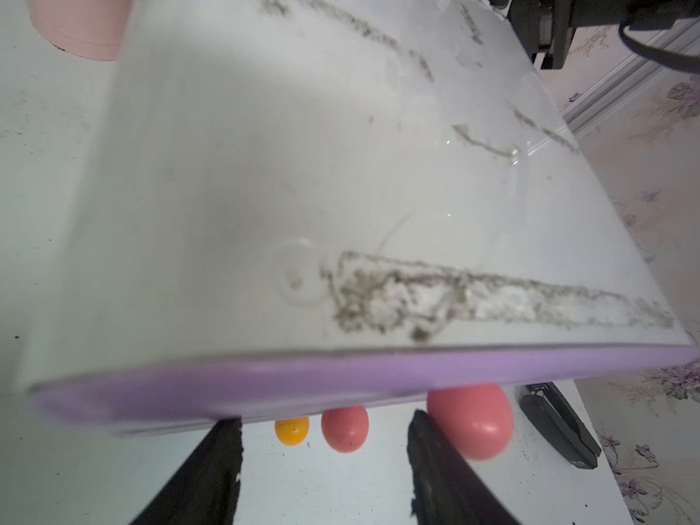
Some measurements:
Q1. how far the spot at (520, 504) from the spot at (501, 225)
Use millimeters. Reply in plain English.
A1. Looks like 382 mm.

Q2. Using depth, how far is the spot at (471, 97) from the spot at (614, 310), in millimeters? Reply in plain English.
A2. Looks like 75 mm.

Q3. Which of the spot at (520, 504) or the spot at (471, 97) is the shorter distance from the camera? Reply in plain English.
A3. Pretty sure it's the spot at (471, 97).

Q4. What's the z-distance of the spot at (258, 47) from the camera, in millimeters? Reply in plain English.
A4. I'd estimate 60 mm.

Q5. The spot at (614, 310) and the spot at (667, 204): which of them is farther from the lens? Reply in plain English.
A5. The spot at (667, 204) is more distant.

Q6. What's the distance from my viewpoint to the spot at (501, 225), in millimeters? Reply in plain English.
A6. Roughly 77 mm from the viewpoint.

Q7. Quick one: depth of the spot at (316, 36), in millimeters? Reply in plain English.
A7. That's 72 mm.

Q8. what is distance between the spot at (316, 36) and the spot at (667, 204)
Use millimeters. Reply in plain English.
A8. Best guess: 652 mm.

